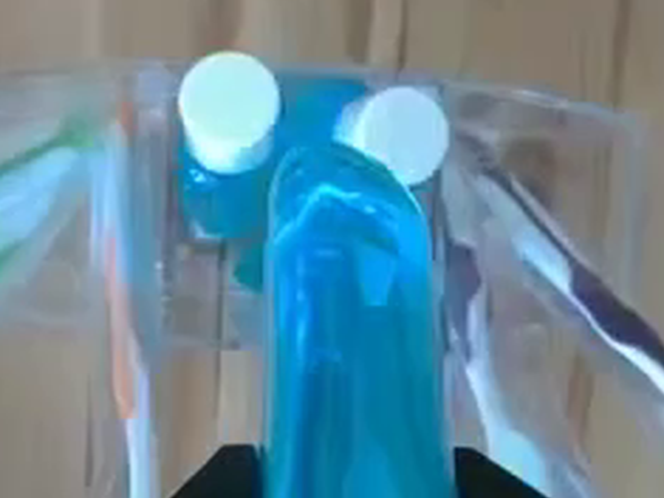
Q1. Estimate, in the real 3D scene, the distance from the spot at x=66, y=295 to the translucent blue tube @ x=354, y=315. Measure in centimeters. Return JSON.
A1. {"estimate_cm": 21.1}

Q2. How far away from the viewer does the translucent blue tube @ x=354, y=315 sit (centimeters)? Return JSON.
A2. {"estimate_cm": 10.1}

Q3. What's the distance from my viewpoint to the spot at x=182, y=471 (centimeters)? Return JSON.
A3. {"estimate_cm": 30.8}

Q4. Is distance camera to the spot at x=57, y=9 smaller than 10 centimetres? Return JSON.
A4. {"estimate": false}

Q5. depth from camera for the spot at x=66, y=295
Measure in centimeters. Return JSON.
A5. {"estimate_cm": 29.2}

